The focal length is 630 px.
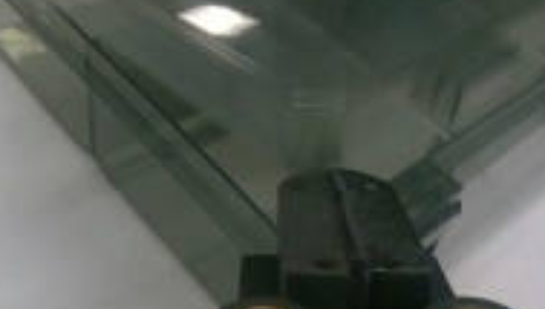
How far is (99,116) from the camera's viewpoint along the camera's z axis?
14.7 centimetres

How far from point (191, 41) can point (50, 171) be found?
7.3 cm

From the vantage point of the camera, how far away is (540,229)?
18.2 centimetres

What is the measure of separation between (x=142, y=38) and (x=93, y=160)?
0.055 meters

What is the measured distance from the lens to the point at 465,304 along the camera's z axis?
73mm

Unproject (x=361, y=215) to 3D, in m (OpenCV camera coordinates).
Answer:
(0.012, 0.009, 0.088)

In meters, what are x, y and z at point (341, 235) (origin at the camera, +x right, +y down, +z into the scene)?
(0.009, 0.011, 0.084)

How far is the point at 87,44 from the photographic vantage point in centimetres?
13.6

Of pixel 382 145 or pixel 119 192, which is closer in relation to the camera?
pixel 382 145

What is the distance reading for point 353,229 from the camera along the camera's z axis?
8.4 centimetres

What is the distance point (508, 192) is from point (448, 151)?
0.237 feet

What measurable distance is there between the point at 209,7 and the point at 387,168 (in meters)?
0.064

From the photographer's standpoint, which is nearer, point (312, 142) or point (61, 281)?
point (312, 142)

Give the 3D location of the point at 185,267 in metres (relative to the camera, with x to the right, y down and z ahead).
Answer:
(-0.021, 0.027, 0.148)

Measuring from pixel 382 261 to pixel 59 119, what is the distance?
0.119 metres

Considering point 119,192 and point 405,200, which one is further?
point 119,192

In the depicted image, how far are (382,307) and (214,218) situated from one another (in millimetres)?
40

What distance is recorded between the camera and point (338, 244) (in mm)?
82

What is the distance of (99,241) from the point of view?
149mm

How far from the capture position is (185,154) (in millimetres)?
114

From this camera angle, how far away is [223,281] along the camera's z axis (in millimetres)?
135
